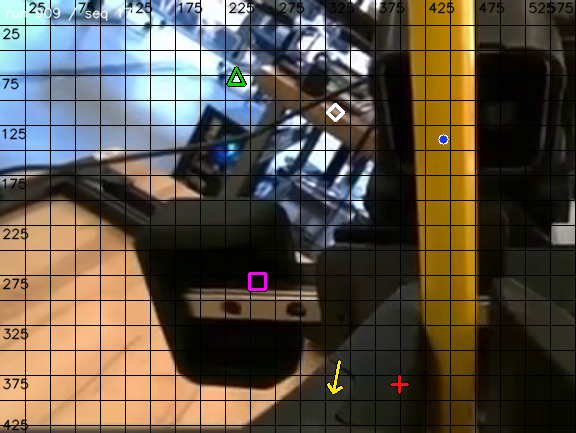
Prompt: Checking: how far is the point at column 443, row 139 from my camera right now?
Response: 7.8 cm

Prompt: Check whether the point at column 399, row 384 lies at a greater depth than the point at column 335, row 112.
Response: nope

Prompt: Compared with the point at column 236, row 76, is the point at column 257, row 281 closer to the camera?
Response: yep

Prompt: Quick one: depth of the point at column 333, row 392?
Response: 6.6 cm

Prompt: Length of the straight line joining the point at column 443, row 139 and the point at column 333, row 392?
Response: 3.5 cm

